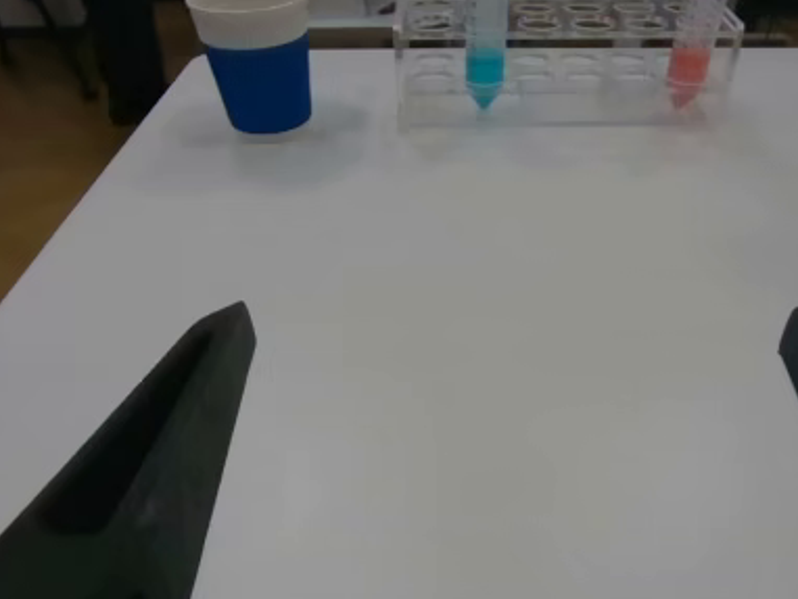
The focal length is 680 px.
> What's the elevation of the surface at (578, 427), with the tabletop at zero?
about 0.0 inches
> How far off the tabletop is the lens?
about 8.9 inches
